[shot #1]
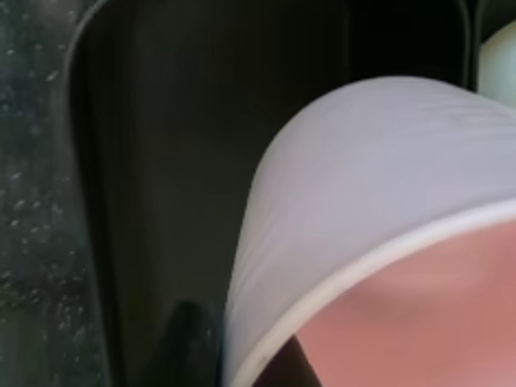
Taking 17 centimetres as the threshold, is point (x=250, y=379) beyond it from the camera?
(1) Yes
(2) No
2
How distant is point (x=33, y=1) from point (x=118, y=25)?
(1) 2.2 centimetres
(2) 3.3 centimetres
1
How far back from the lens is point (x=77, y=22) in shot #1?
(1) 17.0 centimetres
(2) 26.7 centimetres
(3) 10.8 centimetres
1
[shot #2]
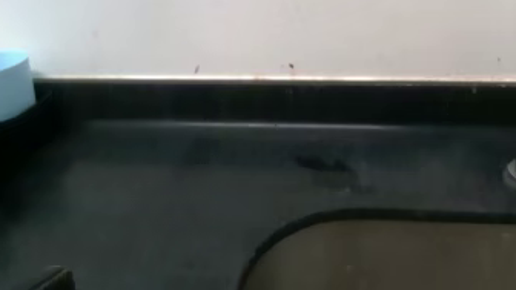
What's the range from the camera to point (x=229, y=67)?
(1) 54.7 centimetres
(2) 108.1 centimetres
1
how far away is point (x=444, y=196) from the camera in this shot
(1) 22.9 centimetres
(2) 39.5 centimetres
2
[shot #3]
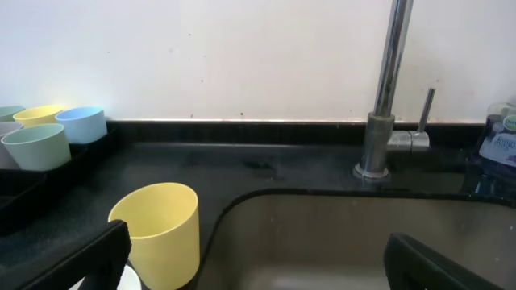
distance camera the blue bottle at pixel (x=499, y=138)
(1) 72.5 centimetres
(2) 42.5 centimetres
2
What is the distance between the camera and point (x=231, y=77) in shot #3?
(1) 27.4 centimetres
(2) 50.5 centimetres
2
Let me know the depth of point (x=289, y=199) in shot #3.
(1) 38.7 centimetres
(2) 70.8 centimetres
1
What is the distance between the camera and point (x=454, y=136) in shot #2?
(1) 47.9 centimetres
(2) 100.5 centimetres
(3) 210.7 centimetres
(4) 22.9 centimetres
1
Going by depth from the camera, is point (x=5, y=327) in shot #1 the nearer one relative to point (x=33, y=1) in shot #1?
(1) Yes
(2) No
2
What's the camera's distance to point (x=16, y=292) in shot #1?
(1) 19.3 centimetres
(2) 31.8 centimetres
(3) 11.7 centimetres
1
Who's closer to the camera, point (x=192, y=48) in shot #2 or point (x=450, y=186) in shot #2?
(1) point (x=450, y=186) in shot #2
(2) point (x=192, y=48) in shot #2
1
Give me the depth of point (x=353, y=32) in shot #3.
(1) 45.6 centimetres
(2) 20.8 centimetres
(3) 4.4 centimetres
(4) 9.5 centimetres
1
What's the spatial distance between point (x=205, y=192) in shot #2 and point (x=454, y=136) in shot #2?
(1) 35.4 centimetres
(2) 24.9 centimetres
2
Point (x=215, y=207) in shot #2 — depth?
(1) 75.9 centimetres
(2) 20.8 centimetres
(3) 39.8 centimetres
3
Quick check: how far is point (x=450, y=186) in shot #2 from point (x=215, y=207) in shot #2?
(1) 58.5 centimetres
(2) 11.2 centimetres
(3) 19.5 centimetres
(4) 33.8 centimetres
3
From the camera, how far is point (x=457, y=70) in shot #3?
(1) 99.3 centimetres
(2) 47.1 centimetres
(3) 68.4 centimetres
2
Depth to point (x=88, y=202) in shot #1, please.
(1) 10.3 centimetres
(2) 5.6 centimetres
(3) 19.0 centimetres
3
